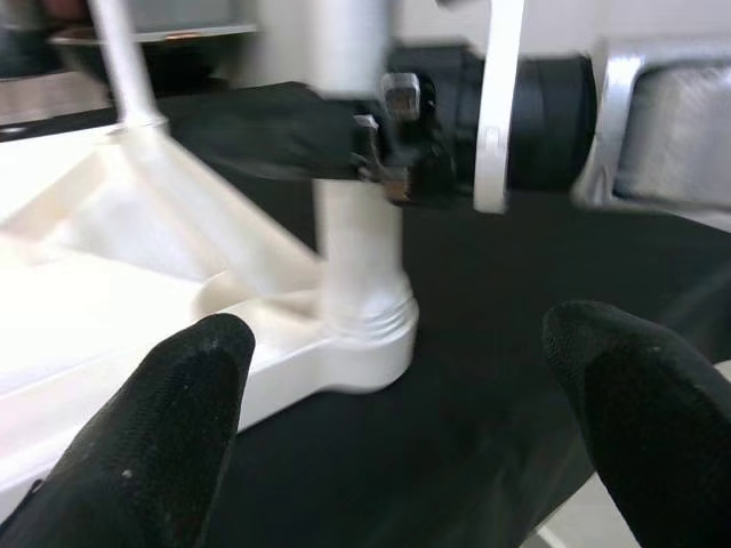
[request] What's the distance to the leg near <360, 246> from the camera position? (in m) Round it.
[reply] 0.22 meters.
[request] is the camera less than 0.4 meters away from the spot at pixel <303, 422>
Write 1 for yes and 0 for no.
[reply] 1
